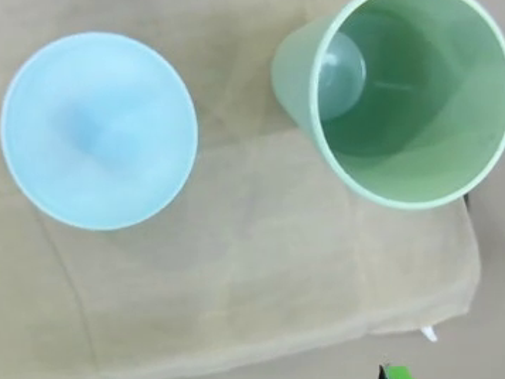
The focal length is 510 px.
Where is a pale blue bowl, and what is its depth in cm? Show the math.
Location: (99, 126)
Edges: (99, 33), (99, 229)
Size in the image = 229 − 33 = 196 px
Real size ≈ 11.7 cm
Distance = focal length × real size ÷ size in the image = 510 × 11.7 ÷ 196 = 30.4 cm
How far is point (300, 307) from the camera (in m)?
0.383
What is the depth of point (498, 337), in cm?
44.6
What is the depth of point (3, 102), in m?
0.316
